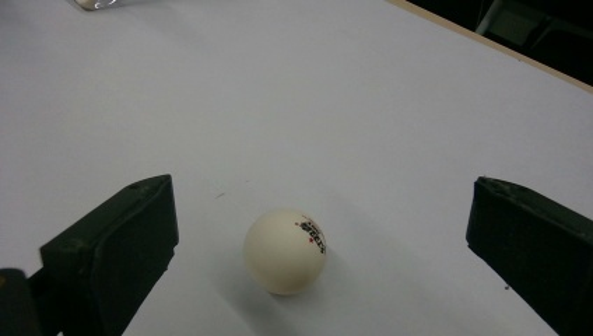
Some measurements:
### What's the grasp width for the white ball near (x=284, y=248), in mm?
Approx. 37 mm.

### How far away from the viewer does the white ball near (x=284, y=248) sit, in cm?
Approx. 13.1 cm.

